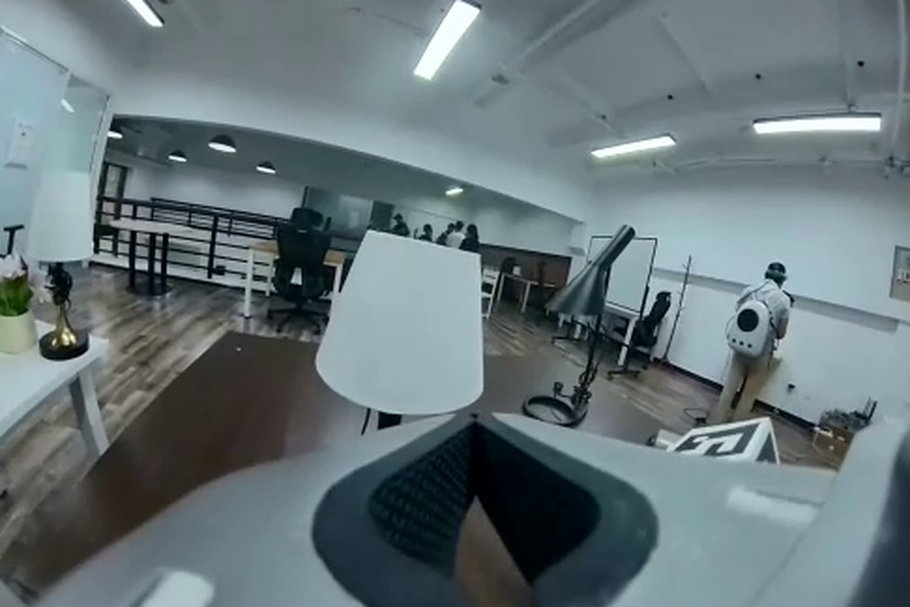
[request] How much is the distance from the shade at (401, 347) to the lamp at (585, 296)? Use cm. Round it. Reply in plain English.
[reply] About 51cm apart.
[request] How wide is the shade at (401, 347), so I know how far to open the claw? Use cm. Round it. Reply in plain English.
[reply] About 18cm.
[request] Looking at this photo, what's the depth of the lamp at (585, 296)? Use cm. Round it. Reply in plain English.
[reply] Roughly 64cm.
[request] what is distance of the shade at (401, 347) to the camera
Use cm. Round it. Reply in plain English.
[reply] Somewhere near 27cm.
